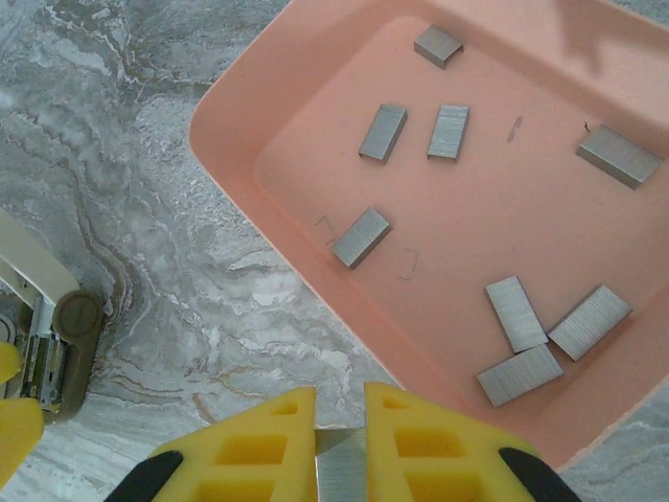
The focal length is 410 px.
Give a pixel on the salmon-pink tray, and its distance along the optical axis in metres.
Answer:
[240, 157], 0.196 metres

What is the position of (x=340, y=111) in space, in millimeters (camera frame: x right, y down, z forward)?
(2, -68, 199)

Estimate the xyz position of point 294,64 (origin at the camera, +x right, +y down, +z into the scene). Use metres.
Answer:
(-0.019, -0.086, 0.188)

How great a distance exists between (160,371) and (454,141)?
17.1cm

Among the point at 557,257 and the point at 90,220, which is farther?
the point at 90,220

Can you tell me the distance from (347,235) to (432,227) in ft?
0.118

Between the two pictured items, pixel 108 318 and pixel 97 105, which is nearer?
pixel 108 318

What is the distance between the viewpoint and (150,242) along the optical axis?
0.217 metres

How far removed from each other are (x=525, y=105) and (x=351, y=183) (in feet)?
0.264

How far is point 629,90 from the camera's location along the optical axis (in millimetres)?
145

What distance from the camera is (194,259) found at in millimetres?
205

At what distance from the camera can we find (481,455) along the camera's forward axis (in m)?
0.062

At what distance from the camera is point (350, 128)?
0.639 ft

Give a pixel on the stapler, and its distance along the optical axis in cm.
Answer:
(51,335), 19.5 cm

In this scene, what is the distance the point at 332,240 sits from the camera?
0.602 feet

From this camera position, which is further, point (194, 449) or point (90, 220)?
point (90, 220)

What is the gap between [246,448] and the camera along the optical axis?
7.2 centimetres

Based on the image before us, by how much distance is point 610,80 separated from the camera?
0.151m

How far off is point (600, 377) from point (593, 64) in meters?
0.118
